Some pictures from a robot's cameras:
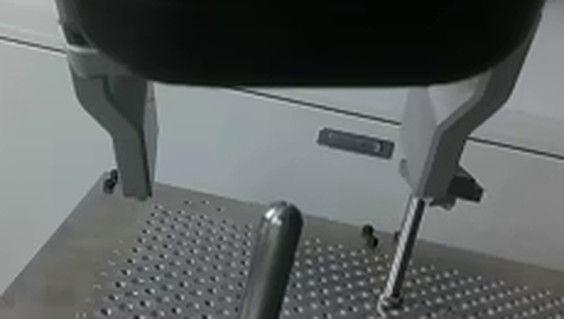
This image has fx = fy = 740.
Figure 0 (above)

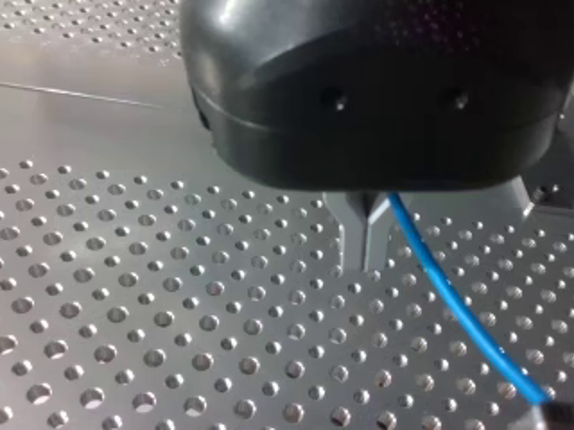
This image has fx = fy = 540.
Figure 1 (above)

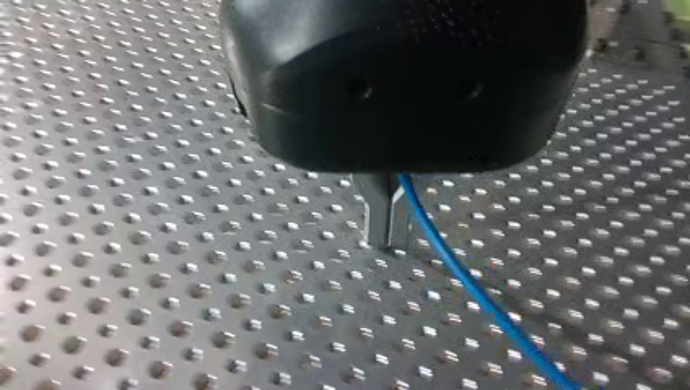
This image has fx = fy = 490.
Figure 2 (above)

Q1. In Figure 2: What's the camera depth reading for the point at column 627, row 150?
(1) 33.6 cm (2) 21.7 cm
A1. 1

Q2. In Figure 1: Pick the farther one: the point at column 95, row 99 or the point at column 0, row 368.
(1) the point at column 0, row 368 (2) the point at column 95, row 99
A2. 2

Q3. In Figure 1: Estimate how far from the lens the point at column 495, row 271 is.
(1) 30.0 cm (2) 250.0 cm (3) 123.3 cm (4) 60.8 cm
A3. 1

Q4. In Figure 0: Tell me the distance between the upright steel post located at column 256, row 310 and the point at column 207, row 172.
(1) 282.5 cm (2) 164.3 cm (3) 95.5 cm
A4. 3

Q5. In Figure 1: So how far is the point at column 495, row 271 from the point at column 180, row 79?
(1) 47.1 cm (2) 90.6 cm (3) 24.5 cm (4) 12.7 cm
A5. 3

